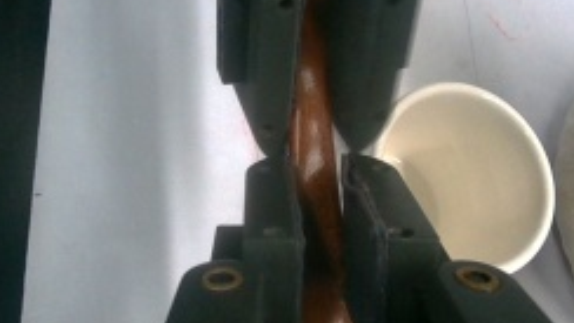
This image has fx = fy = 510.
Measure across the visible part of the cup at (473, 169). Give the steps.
Physical span ~ 6.1 cm
Edges: (417, 93), (535, 252)
Span in pixels = sqrt((535 - 417)**2 + (252 - 93)**2) = 198 px
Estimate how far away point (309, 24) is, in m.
0.10
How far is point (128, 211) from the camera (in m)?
0.20
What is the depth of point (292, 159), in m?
0.10
